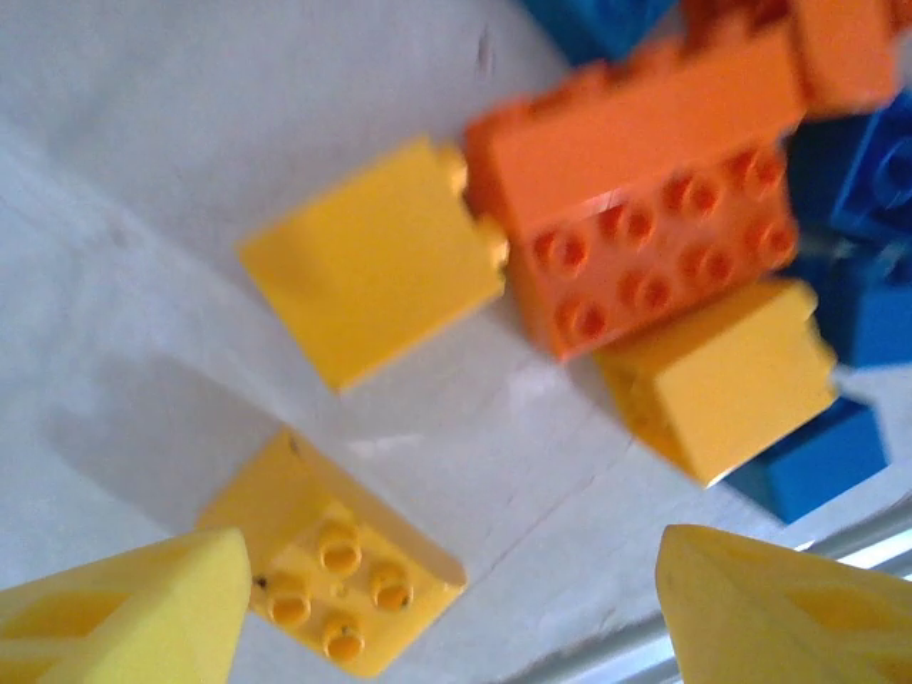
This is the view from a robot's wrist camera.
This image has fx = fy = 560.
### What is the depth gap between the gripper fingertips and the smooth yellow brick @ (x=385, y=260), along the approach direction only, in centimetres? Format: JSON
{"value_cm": 2.8}

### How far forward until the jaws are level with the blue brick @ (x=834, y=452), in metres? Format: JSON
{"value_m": 0.039}

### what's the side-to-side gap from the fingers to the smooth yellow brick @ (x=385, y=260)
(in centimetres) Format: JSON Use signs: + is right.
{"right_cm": -1.2}

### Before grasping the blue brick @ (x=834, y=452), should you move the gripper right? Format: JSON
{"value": true}

